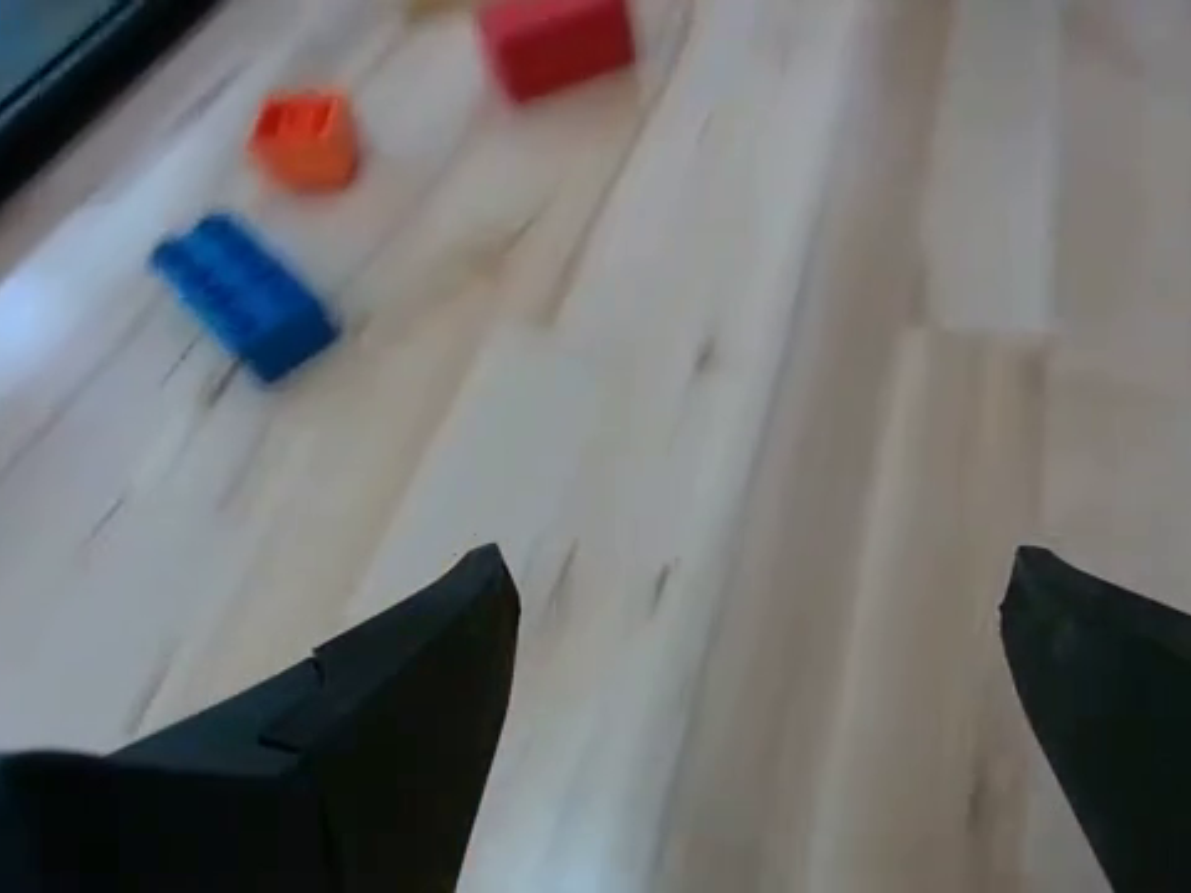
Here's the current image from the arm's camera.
To spot the blue block at 254,301 near the beginning of an edge-to-edge sweep of the photo, should the sweep begin at the right or left edge? left
Does dragging the small orange block at 303,147 leftward take it away from the middle of the image? yes
Using screen coordinates where y increases downward, is the dy needed to move a cursor from the blue block at 254,301 to the small orange block at 303,147 positive or negative? negative
